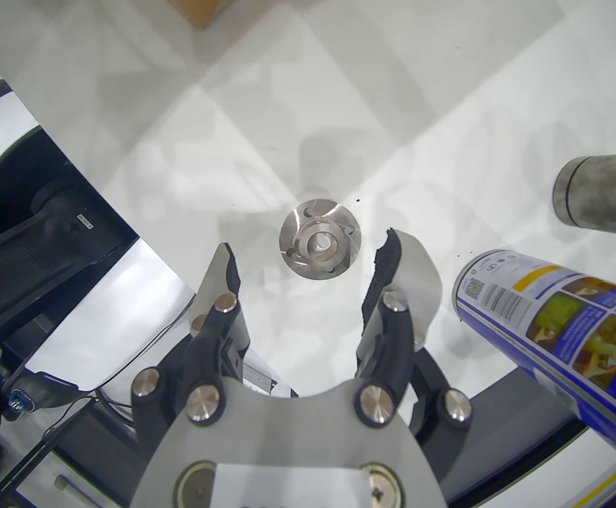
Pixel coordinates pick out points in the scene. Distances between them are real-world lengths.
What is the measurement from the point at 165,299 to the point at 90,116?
391 millimetres

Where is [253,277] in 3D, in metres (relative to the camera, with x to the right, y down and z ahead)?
(-0.034, 0.024, 0.172)

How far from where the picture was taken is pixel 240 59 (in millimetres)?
141

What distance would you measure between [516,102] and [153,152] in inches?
9.90

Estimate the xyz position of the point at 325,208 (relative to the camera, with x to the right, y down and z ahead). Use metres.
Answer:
(0.018, -0.026, 0.158)

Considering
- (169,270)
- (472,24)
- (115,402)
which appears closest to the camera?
(472,24)

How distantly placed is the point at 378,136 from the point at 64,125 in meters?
0.218

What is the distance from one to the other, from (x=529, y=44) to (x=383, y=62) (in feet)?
0.347

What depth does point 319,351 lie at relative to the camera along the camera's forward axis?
0.184 m

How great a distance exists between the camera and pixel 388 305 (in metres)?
0.081

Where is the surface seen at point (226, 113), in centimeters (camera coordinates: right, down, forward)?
(-4.7, -8.6, 14.8)

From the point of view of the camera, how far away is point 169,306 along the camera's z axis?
471 mm

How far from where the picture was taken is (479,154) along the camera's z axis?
14.9 cm

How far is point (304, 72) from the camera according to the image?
14.2 centimetres

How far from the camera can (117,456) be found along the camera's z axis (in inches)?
33.01

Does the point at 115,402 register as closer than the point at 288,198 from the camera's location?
No

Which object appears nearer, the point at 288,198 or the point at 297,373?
the point at 288,198

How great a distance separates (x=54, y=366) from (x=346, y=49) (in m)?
0.745

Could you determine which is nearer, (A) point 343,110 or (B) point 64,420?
(A) point 343,110

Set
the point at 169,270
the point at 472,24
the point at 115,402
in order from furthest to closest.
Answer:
the point at 115,402, the point at 169,270, the point at 472,24

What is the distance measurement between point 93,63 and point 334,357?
0.903 feet

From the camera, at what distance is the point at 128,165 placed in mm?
156

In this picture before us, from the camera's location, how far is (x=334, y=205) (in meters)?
0.157
